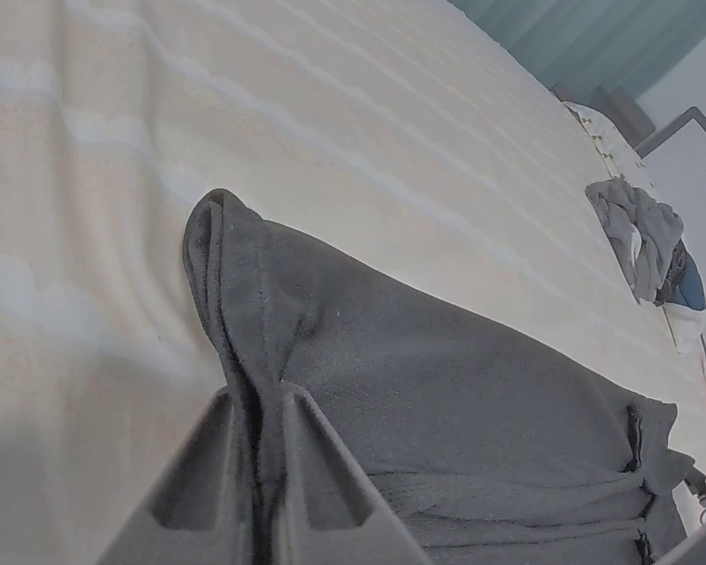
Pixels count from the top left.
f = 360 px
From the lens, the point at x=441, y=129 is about 31.4 cm away.
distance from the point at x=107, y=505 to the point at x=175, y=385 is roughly 3.9 cm
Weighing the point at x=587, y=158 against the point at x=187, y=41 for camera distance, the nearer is the point at x=187, y=41.
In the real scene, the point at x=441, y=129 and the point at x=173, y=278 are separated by 28.2 cm, point to point.
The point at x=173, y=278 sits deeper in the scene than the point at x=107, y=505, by 3.7 cm.
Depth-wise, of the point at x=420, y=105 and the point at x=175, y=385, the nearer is the point at x=175, y=385.
